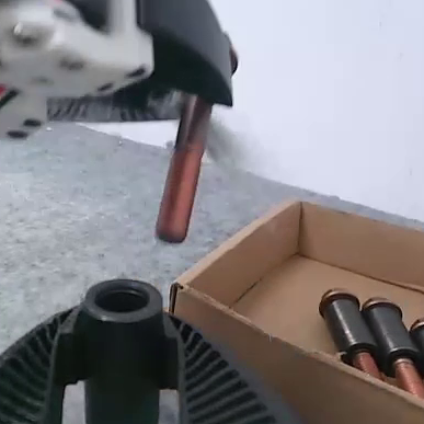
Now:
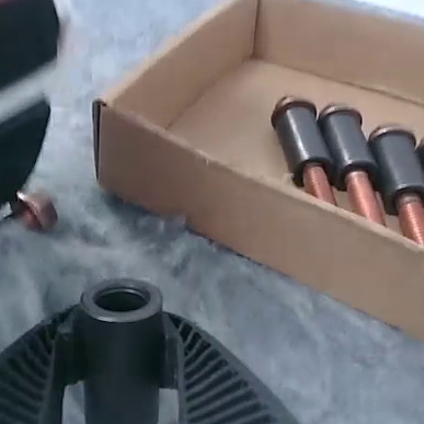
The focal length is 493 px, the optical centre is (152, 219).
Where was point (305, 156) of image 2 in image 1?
[352, 342]
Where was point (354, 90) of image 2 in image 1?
[392, 287]
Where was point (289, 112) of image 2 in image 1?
[335, 302]
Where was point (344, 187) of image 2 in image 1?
[392, 374]
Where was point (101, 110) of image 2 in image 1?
[177, 291]
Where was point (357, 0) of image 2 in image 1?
[387, 212]
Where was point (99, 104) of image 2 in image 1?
[176, 287]
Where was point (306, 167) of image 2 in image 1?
[354, 352]
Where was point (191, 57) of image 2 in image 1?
[247, 252]
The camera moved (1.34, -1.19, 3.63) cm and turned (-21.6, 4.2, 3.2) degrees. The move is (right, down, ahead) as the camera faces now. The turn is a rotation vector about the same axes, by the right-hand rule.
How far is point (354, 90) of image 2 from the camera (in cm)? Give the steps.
In image 1: (392, 287)
Lens distortion: small
Corrected for the turn = (392, 287) rotated by (21.6, -4.2, -3.2) degrees = (352, 87)
Disparity in y = 87 - 90 = -3 px, too small to triangulate
Estimated depth ~ 27.9 cm
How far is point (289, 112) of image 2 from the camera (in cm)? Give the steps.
In image 1: (335, 302)
Lens distortion: small
Corrected for the turn = (335, 302) rotated by (21.6, -4.2, -3.2) degrees = (296, 105)
Disparity in x = 296 - 289 = 7 px, too small to triangulate
Estimated depth ~ 23.1 cm
